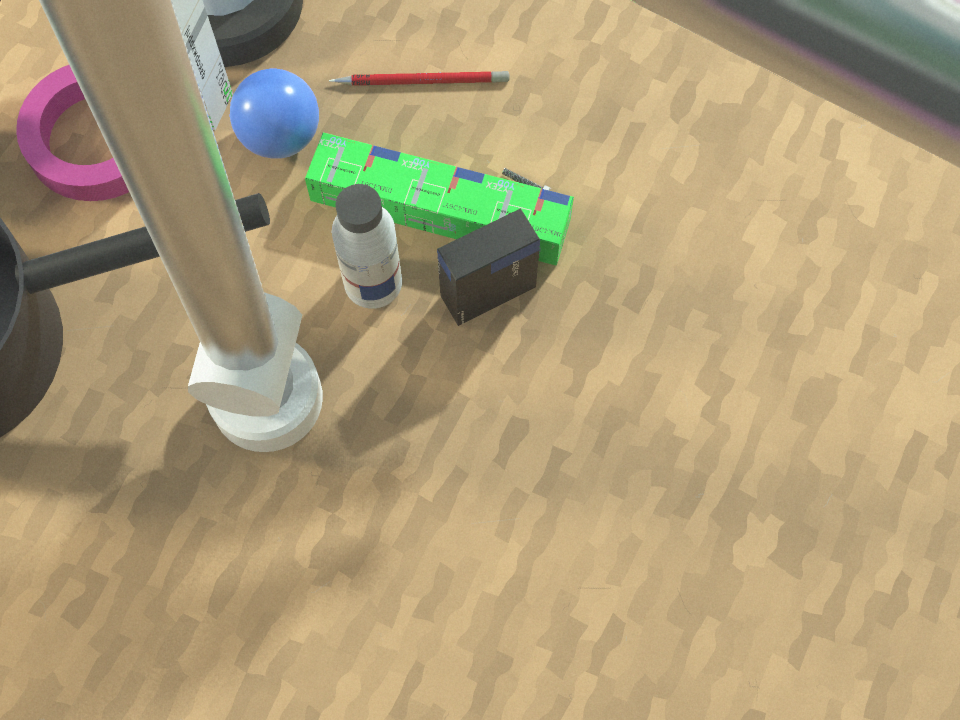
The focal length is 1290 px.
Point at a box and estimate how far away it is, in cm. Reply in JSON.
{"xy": [436, 192], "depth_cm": 94.8}
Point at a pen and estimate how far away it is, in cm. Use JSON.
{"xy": [424, 78], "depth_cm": 101.6}
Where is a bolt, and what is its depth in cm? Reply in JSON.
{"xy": [522, 179], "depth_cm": 98.5}
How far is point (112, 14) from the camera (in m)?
0.47
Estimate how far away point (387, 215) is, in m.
0.88
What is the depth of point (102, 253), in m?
0.85
